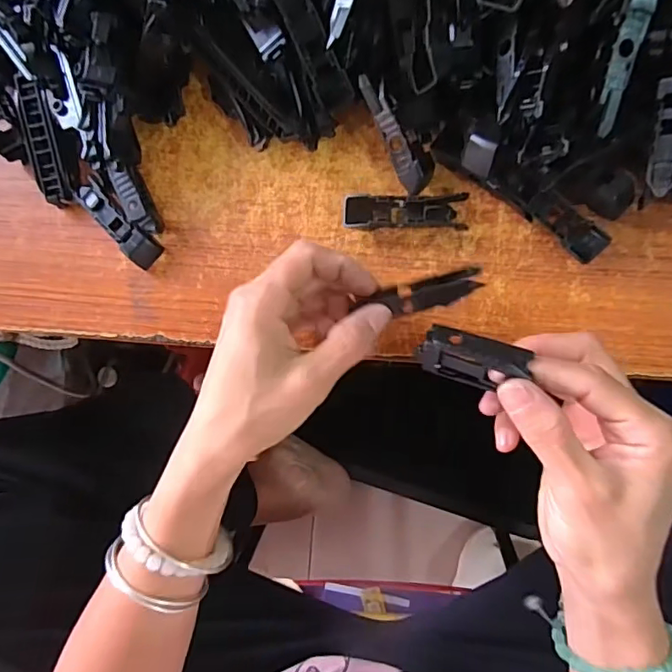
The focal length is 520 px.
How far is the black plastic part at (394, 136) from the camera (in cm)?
27.7
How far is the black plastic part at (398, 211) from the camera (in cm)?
29.5
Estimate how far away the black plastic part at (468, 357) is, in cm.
23.2
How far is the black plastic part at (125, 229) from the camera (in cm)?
32.1
